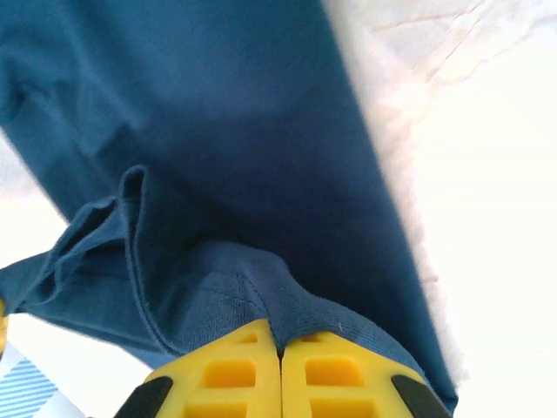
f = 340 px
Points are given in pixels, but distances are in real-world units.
1. For the log: distance between the point at x=321, y=190 and the point at x=55, y=292? No need to be exact.
Roughly 150 mm in a straight line.
2. Distance to the point at x=55, y=292 exceeds distance to the point at x=321, y=190 by how much? No need to be exact.
Around 42 mm, I think.
3. Work out how far the point at x=518, y=235 is from the camera's viewpoint. No need to be exact.
Around 121 mm.
4. How far is the point at x=16, y=204 to the point at x=30, y=41? No need to be exact.
~154 mm
5. Distance of the point at x=137, y=237 from the lens? No need to be exact.
About 143 mm.
6. how far away is the point at x=30, y=41 from the camera in this shot
No need to be exact.
Roughly 161 mm.
7. Could you estimate how much farther the point at x=16, y=204 is from the camera than the point at x=317, y=260? No need to be exact.
Roughly 110 mm.
8. Distance between the point at x=518, y=235 and the point at x=317, y=260 please
No need to be exact.
Best guess: 77 mm.
